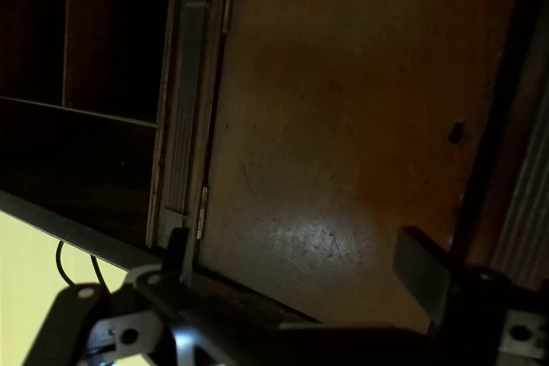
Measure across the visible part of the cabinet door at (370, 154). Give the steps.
Real size ~ 14.3 cm
Opposite edges: (215, 134), (471, 168)
Size in the image = sqrt((471 - 215)**2 + (168 - 134)**2) = 258 px
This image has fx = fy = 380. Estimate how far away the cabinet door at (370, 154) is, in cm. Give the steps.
Depth = focal length * real size / size in the image = 380 * 14.3 / 258 = 21.1 cm
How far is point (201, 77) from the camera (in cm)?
25.3
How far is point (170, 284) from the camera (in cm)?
11.2
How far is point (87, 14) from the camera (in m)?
0.332
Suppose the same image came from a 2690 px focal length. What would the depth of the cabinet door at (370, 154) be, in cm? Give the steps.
Depth = focal length * real size / size in the image = 2690 * 14.3 / 258 = 149.1 cm
